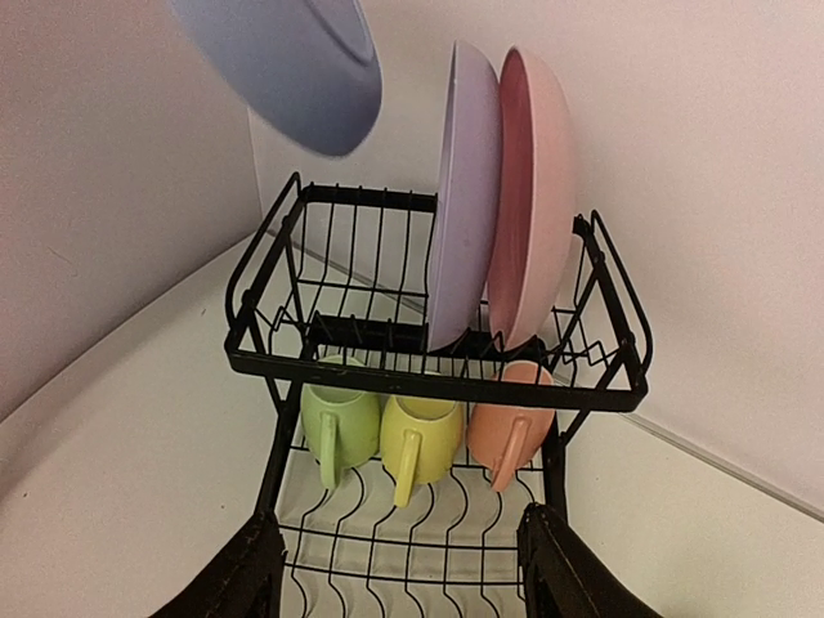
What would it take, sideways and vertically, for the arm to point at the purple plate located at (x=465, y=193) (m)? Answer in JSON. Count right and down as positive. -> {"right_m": 0.029, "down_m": -0.050}
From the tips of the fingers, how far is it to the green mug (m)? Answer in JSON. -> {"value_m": 0.291}
